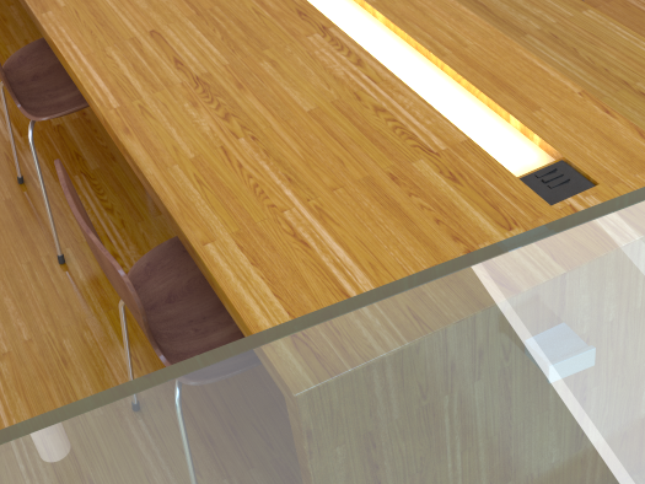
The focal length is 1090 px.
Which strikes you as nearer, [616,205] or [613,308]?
[616,205]

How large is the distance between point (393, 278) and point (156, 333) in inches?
19.9

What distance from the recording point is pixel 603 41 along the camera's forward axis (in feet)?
8.76

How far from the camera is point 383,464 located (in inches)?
63.6

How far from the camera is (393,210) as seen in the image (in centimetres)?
180

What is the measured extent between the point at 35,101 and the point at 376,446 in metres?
1.47

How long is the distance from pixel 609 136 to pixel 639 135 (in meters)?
0.05

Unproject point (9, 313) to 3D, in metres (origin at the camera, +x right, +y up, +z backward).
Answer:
(-0.77, -0.18, -2.63)

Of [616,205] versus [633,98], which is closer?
[616,205]

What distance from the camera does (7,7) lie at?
387 centimetres

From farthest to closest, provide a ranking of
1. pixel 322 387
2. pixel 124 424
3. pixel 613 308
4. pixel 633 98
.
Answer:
pixel 633 98 > pixel 613 308 > pixel 322 387 > pixel 124 424

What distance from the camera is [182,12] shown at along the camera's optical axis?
7.88 feet

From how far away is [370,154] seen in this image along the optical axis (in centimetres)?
192

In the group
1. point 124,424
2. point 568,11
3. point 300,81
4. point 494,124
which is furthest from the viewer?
point 568,11

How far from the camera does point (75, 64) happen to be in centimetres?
229

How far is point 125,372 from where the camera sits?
95.6 inches

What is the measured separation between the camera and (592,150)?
73.0 inches

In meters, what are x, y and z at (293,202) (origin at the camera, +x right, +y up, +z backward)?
(-0.05, 0.07, -1.85)

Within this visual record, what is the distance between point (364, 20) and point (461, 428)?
1015 mm

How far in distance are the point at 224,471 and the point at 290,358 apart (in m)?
0.21

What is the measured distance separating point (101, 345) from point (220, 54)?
0.74 m

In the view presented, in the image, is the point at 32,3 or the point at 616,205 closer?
the point at 616,205

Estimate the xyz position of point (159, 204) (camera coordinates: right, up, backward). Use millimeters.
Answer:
(-293, 67, -1937)
